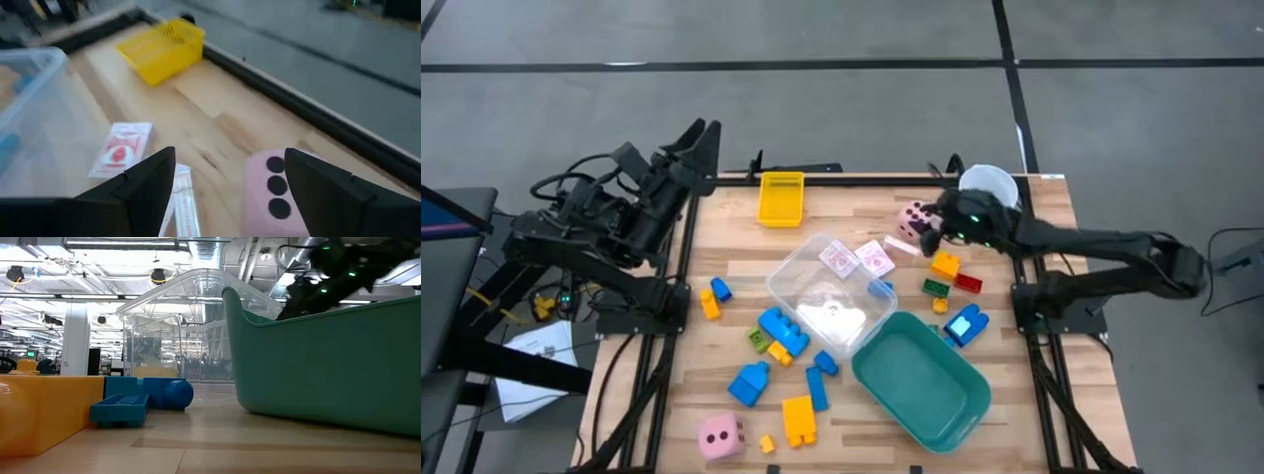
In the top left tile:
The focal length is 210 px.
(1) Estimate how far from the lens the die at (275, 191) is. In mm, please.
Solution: About 177 millimetres from the camera.
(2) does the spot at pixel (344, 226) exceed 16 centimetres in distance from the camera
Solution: No
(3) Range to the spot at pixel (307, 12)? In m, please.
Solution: It's 2.359 metres away.
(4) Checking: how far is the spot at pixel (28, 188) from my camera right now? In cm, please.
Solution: About 30.0 centimetres.
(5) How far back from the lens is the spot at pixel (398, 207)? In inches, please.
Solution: The camera is 2.0 inches from the spot at pixel (398, 207).
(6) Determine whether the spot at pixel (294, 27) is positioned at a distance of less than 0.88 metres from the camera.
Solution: No
